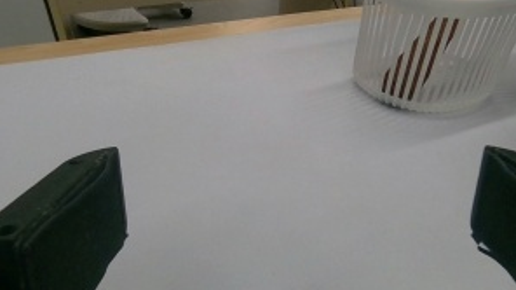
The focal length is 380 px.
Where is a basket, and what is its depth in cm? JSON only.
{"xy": [436, 39], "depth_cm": 26.5}
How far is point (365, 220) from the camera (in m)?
0.214
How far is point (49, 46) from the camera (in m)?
0.438
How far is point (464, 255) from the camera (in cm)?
19.8
